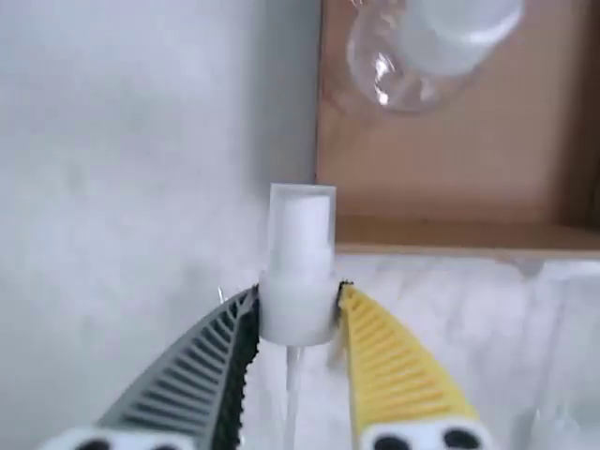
Give me the depth of the cardboard box located at column 441, row 178. Round it. Reply in plain English.
The camera is 9 inches from the cardboard box located at column 441, row 178.
When you look at this picture and think about how far things are from the camera, which would you say is nearer, the point at column 156, row 402 or the point at column 161, row 291? Reply in plain English.
The point at column 156, row 402 is the nearer one.
quick check: the point at column 337, row 431 or the point at column 376, row 114 closer to cam? Reply in plain English.
The point at column 376, row 114, it seems.
How distant is the point at column 161, row 291 from the cardboard box located at column 441, row 178? Round it. Reply in plain English.
Roughly 7 inches.
Range to the point at column 19, row 411? Round it. Reply in plain English.
Around 10 inches.
Let me know the depth of the point at column 285, row 413. Round it. Reply in plain English.
About 10 inches.
